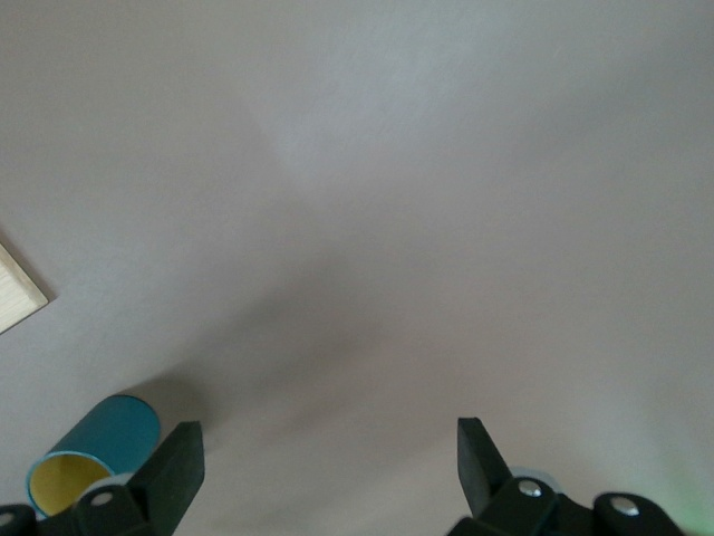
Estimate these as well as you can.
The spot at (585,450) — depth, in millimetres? 496 millimetres
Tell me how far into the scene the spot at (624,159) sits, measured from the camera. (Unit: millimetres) 413 millimetres
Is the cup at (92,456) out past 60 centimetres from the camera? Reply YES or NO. NO
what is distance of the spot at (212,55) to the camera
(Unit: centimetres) 37.8 centimetres
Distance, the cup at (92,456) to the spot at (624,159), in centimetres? 55.2 centimetres
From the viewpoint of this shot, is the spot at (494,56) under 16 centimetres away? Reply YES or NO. NO
